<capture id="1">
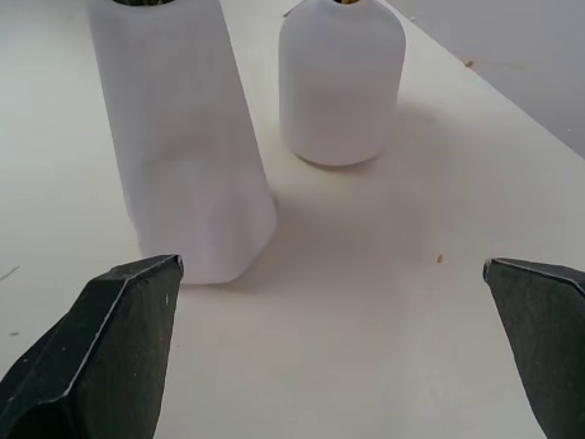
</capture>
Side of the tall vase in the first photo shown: left.
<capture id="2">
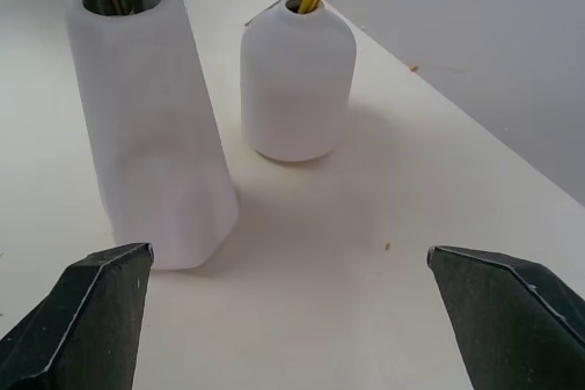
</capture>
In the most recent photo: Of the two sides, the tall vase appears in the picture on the left.
